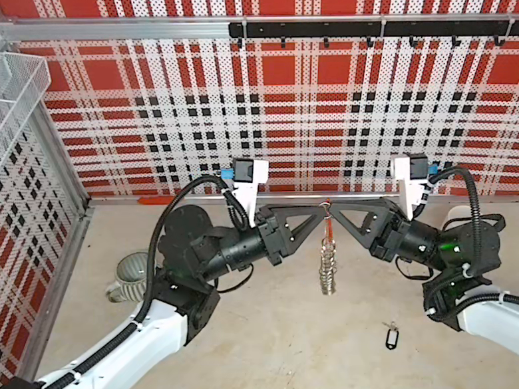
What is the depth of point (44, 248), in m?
1.128
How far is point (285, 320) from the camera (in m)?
1.017
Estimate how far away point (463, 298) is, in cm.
65.5
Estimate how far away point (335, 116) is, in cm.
112.4
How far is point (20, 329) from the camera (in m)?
1.022
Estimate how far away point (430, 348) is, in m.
0.983
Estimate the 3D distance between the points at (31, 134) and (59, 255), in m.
0.295
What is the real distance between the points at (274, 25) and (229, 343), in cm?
61.6
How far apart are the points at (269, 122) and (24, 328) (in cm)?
70.2
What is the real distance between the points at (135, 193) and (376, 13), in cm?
74.2
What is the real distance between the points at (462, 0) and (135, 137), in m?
0.759
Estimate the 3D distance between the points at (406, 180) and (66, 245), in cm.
91.9
